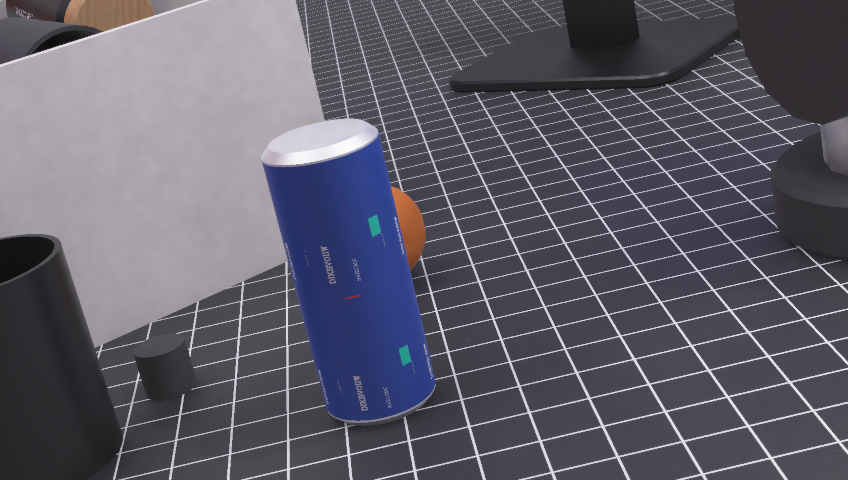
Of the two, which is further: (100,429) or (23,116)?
(23,116)

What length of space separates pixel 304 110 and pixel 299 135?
0.803 feet

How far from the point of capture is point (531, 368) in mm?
648

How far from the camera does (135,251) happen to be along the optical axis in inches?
31.34

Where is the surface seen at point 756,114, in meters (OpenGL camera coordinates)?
(0.229, 0.087, -0.940)

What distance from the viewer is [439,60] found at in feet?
4.260

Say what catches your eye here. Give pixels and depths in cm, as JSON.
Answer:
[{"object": "cap", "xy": [165, 366], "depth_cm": 69.5}]

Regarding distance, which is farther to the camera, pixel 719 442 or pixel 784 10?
pixel 784 10

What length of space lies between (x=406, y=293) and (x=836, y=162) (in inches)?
9.71

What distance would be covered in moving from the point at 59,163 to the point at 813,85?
1.332 feet

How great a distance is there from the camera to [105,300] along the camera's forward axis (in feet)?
2.590

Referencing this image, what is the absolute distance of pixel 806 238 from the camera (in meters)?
0.699

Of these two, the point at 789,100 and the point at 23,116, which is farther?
the point at 23,116

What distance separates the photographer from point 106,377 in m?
0.746

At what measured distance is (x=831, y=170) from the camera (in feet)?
2.332

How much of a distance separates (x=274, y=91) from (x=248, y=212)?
76mm

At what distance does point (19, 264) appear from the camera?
0.668 metres

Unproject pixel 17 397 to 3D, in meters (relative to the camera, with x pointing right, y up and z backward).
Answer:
(-0.182, -0.071, -0.611)
